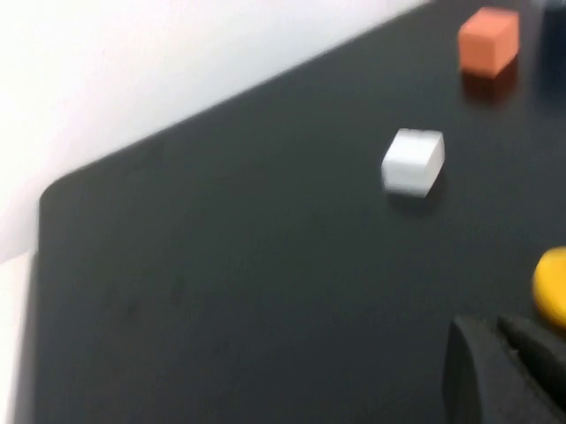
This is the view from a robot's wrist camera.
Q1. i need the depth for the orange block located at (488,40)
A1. approximately 469 mm

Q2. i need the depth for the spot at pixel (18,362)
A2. approximately 453 mm

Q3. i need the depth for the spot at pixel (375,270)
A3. approximately 367 mm

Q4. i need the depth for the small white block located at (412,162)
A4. approximately 396 mm

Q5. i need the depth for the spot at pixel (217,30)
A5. approximately 553 mm

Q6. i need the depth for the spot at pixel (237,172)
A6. approximately 494 mm

